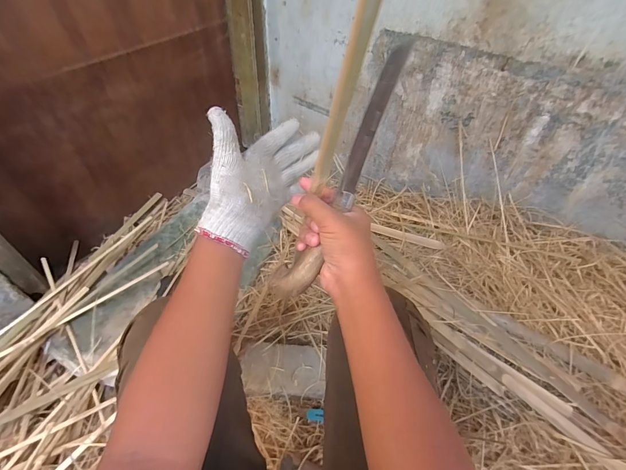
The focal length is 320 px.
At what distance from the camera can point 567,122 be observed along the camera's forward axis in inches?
26.48

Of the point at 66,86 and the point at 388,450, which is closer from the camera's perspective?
the point at 388,450

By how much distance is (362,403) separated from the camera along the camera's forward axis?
307 mm

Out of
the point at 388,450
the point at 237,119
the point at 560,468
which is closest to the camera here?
the point at 388,450

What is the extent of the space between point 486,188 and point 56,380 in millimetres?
1146

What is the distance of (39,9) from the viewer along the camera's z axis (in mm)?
639

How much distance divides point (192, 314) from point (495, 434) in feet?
2.044

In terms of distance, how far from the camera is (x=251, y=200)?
359 millimetres

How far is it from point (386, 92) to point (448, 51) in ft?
1.460

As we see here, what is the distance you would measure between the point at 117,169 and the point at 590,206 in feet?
4.004

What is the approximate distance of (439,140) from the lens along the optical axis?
869 millimetres

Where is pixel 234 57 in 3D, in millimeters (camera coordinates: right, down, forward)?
(-256, -579, 1057)

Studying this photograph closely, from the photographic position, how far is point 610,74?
591 mm

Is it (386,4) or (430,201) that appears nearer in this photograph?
(386,4)

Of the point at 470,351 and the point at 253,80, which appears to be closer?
the point at 470,351

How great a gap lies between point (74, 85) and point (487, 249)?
3.494ft

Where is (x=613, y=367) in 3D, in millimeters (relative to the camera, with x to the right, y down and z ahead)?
(575, 253, 621)

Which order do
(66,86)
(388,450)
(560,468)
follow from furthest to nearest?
(66,86) > (560,468) > (388,450)

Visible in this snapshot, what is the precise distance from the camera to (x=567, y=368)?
0.647 m

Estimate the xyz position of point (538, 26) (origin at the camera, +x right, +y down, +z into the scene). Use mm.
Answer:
(426, -393, 613)

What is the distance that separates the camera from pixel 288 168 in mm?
437

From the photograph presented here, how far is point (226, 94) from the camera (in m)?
1.137

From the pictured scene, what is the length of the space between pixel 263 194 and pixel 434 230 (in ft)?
2.147
